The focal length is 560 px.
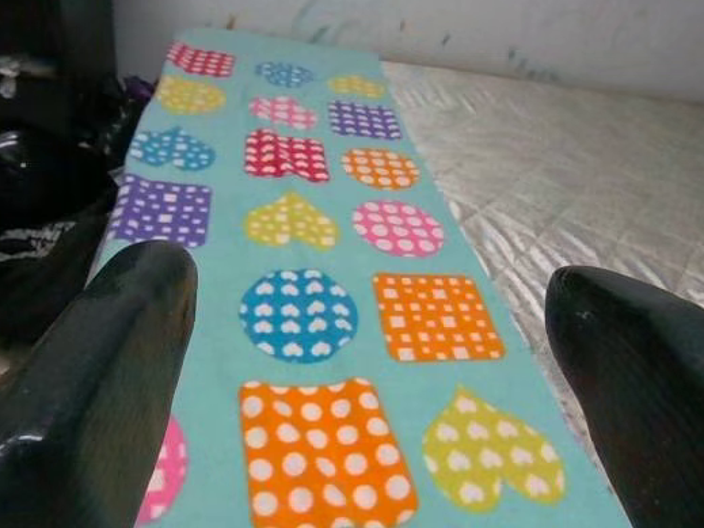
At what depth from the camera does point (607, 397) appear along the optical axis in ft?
0.269

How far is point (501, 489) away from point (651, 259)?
0.521m

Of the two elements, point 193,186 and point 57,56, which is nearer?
point 193,186

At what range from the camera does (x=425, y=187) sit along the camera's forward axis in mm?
879

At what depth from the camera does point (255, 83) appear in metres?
1.057

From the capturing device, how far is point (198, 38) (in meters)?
1.176

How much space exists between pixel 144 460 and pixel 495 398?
53.1 cm

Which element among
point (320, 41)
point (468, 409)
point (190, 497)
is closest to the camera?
point (190, 497)

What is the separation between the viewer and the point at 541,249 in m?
0.808

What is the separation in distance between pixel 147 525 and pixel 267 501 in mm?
89

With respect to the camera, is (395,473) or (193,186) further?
(193,186)

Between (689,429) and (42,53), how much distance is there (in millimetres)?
1101

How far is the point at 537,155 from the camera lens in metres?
1.074

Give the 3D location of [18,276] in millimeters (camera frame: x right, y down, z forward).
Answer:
(-532, 19, 870)

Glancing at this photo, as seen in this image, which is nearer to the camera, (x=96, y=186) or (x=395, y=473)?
(x=395, y=473)

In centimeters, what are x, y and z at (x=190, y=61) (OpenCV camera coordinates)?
(-31.7, -39.8, 106.8)

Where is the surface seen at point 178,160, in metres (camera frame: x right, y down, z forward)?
(-0.253, -0.151, 0.798)

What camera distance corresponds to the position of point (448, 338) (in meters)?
0.624

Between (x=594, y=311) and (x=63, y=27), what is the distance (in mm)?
1053

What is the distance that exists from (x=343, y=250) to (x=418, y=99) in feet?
1.976

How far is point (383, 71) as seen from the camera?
1.263m

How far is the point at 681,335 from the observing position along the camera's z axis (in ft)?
0.232

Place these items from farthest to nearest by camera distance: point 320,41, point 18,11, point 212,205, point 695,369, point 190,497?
point 320,41
point 18,11
point 212,205
point 190,497
point 695,369
